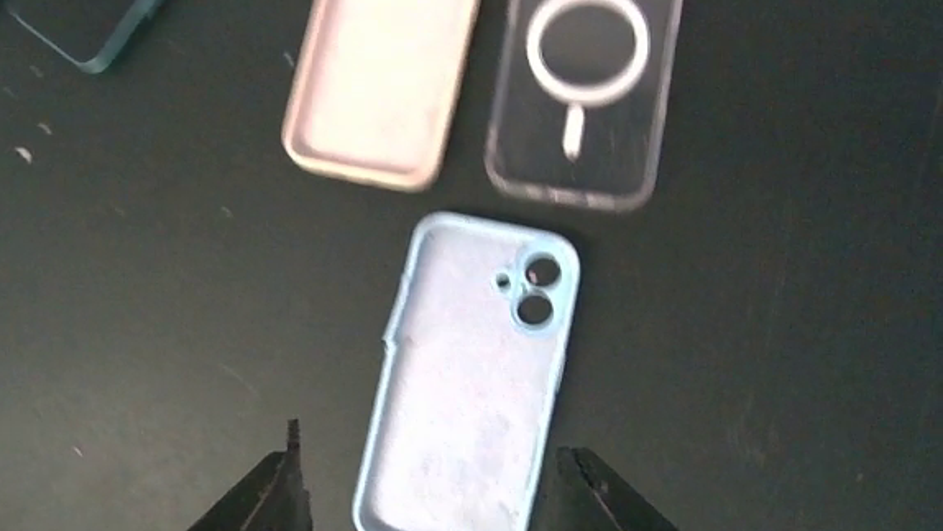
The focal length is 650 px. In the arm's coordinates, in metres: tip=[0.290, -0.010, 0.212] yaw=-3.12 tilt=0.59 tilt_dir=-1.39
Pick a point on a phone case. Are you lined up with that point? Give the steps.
Phone case: pixel (473, 362)
Where the gripper would land: (475, 387)
Error right in the image ~ -0.001 m
Error up in the image ~ 0.011 m
Image right, in the arm's axes = (cos(yaw), sin(yaw)) = (cos(-3.12), sin(-3.12)) = (-1.000, -0.022)
Image up, in the arm's axes = (-sin(yaw), cos(yaw)) = (0.022, -1.000)
Move = error right * image right + error up * image up = -0.001 * (-1.000, -0.022) + 0.011 * (0.022, -1.000) = (0.001, -0.011) m
Goal = tip + move = (0.290, -0.010) + (0.001, -0.011) = (0.291, -0.021) m
Distance to move = sqrt(0.001**2 + (-0.011)**2) = 0.011 m
Lined up (within 0.02 m)? 0.011 < 0.02, so yes
